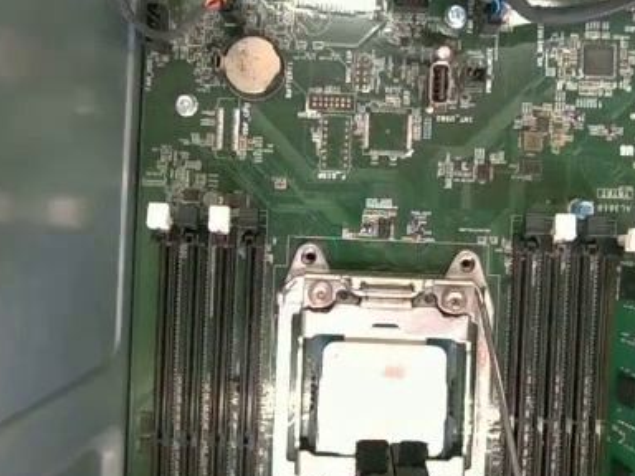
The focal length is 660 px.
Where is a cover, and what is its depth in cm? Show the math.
Position in the image: (384, 295)
Edge pixels: (275, 385), (497, 370)
Apparent size = √((497 - 275)² + (385 - 370)²) = 223 px
Actual size ≈ 7.9 cm
Distance from the camera = focal length × actual size / apparent size = 660 × 7.9 / 223 = 23.4 cm
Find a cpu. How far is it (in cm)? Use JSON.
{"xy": [384, 397], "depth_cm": 22.5}
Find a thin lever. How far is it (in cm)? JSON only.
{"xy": [500, 409], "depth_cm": 23.1}
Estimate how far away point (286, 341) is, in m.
0.231
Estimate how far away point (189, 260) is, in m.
0.230
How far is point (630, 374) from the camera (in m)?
0.212
